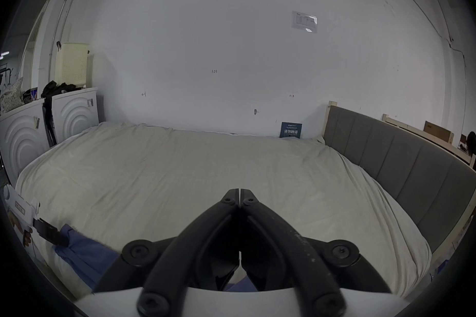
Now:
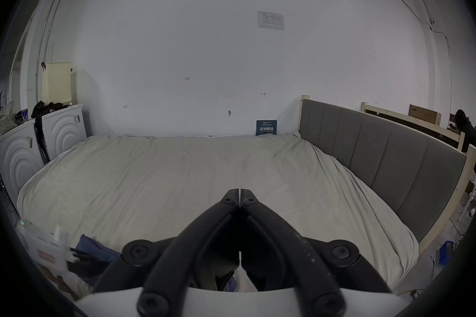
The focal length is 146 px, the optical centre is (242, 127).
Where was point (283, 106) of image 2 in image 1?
[310, 111]
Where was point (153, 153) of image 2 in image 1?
[173, 146]
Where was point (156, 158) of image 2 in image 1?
[177, 153]
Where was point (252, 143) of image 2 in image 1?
[277, 145]
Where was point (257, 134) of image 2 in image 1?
[281, 136]
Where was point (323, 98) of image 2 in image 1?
[348, 106]
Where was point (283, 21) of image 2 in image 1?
[316, 23]
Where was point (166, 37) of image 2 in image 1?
[195, 26]
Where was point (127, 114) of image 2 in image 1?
[145, 102]
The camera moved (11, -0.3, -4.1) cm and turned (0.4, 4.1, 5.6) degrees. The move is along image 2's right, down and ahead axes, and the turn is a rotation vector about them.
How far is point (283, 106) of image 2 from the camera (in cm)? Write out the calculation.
Same point in image 1: (310, 111)
Lens distortion: too large to triangulate
Depth ≈ 118.8 cm
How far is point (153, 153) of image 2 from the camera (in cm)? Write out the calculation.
Same point in image 1: (173, 146)
Lens distortion: too large to triangulate
Depth ≈ 78.0 cm
